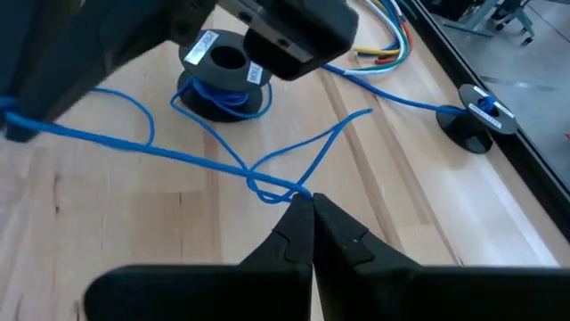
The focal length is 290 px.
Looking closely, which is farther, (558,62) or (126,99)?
(558,62)

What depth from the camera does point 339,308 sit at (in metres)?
0.068

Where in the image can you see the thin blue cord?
(179, 156)

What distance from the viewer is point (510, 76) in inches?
97.87

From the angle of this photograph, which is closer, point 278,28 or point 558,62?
point 278,28

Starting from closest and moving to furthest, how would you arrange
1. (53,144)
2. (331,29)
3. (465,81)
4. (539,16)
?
(331,29) → (53,144) → (465,81) → (539,16)

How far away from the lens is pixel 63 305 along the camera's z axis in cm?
12.7

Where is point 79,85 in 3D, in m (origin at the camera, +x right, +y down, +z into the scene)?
(-0.067, -0.024, 0.093)

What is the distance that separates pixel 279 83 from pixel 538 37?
14.728 ft

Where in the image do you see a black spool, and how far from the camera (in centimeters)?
[223, 76], 19.5 centimeters

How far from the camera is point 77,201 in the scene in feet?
0.503

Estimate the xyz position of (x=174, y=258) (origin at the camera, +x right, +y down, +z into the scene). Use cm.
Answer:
(-5.8, 5.3, 15.2)

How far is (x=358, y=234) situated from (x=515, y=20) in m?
4.576

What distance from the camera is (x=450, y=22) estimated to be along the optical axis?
278.4cm

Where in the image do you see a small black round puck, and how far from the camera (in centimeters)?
[476,125], 28.8 centimeters

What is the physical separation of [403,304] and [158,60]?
0.807 feet

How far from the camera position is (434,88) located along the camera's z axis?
0.345m

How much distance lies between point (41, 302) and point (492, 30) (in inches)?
156.01

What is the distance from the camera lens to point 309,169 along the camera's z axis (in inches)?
8.42

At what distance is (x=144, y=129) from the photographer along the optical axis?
191 millimetres
